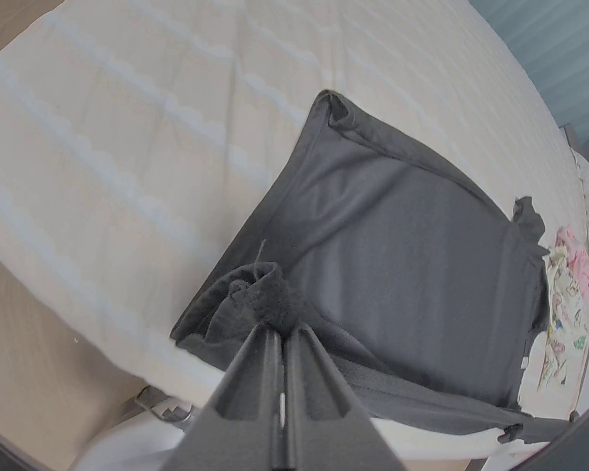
When you look at this photo, can you tell me which of the two, the spot at pixel <220, 67> or the spot at pixel <147, 111>, is positioned farther away from the camera that took it? The farther one is the spot at pixel <220, 67>.
When you look at this photo, can you tell me which of the two, the spot at pixel <309, 1> or the spot at pixel <87, 287>, is positioned farther away from the camera that took it? The farther one is the spot at pixel <309, 1>.
When you look at this photo, can you tell me which of the two, the spot at pixel <231, 39> or the spot at pixel <174, 321>, is positioned farther away from the camera that took it? The farther one is the spot at pixel <231, 39>.
How far into the scene is the spot at pixel <451, 284>, counting from the camera? Roughly 27.0 cm.
Checking: how far is the spot at pixel <174, 321> from the spot at pixel <147, 111>? Just about 16.9 cm.
Please determine how far apart the spot at pixel <231, 39> and the spot at pixel <87, 287> are. Straight line: 26.4 cm.
The spot at pixel <451, 284> is how far from the spot at pixel <220, 67>? 35.4 cm
